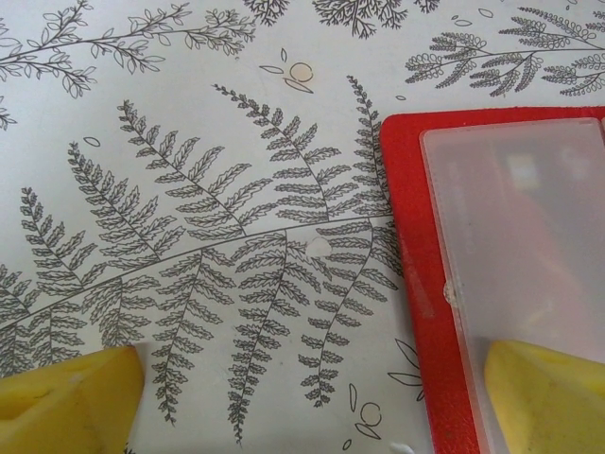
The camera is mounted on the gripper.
Depth ordering question: the spot at pixel <59, 187> in front of the spot at pixel <409, 21> relative to the camera? True or false?
Answer:
true
The spot at pixel <89, 287> to the holder at <406, 237>, how far?
Answer:
Just about 9.0 centimeters.
Depth of the holder at <406, 237> from the viewer?
Answer:
It's 10.7 centimeters away.
Tell me how far into the scene the spot at pixel <89, 287> sits, measured from the camera.
Answer:
That's 10.0 centimeters.
Say the depth of the spot at pixel <449, 426>.
Answer:
About 9.7 centimeters from the camera.
